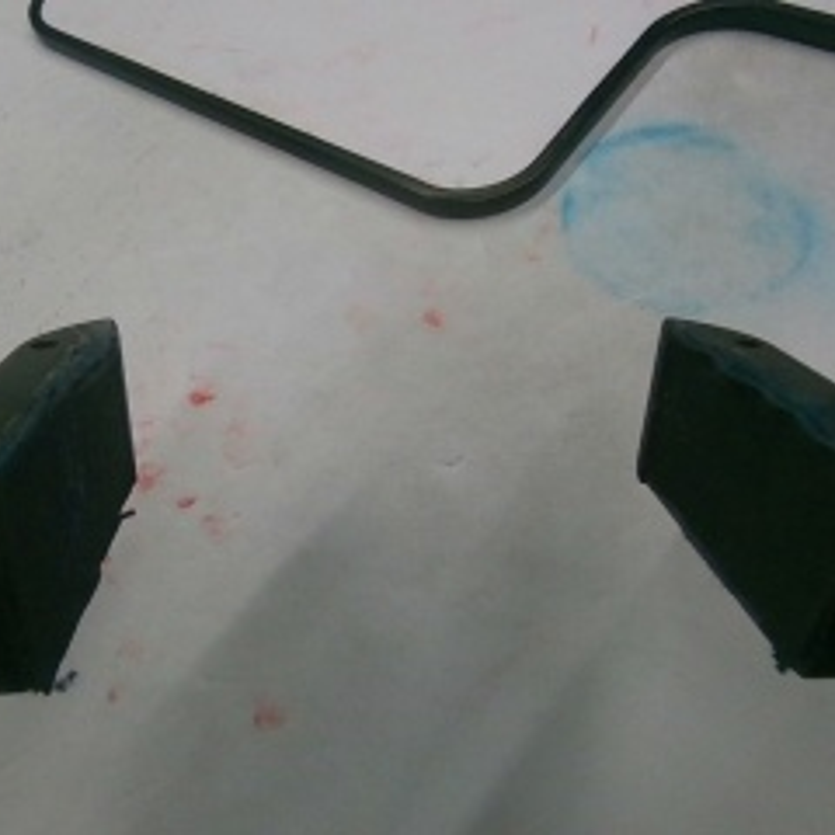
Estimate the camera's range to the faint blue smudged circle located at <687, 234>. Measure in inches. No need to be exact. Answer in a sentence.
In camera coordinates, the faint blue smudged circle located at <687, 234> has a depth of 6 inches.
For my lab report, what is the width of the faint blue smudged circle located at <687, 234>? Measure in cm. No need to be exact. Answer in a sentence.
A grasp on the faint blue smudged circle located at <687, 234> requires a jaw opening of about 5 centimeters.
